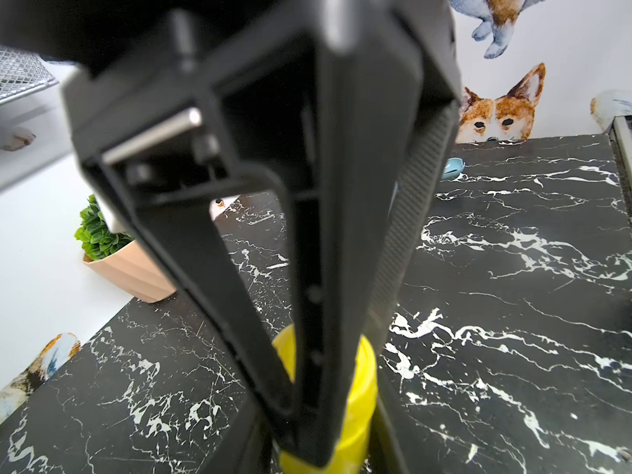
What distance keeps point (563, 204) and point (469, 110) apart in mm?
259

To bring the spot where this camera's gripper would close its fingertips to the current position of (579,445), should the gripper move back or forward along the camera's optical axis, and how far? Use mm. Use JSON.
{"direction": "forward", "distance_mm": 91}

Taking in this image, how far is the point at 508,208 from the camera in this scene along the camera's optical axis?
0.360m

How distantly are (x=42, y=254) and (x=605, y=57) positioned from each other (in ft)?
3.044

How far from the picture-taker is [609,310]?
235mm

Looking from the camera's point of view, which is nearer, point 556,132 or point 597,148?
point 597,148

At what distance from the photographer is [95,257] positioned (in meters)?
0.431

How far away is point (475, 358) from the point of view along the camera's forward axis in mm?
248

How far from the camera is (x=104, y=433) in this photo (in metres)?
0.340

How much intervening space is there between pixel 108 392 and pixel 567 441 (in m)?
0.515

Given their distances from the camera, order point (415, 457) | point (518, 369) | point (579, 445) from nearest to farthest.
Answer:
point (415, 457) < point (579, 445) < point (518, 369)

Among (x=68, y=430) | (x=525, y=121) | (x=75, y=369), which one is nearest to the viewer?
(x=68, y=430)

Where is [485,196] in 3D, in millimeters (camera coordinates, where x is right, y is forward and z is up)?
(256, 391, 58)

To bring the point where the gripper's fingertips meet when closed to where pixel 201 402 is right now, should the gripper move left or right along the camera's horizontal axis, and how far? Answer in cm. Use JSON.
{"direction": "left", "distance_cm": 13.8}

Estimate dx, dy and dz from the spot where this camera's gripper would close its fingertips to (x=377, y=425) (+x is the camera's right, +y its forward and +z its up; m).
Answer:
(0.014, -0.020, -0.002)

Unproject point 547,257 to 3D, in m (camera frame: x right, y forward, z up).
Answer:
(0.261, 0.290, -0.022)

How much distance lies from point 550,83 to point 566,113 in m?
0.058

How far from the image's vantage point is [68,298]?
48.1cm

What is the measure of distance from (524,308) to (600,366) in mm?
64

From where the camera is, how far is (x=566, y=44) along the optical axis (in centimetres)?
38.8

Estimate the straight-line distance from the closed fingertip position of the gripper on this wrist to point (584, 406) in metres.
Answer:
0.239

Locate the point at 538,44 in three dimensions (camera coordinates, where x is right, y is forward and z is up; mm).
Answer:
(354, 403, 287)

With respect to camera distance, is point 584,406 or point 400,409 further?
point 584,406

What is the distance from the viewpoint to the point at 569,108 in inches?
16.99

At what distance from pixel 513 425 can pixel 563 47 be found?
0.508 meters

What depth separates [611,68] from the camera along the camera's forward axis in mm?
379
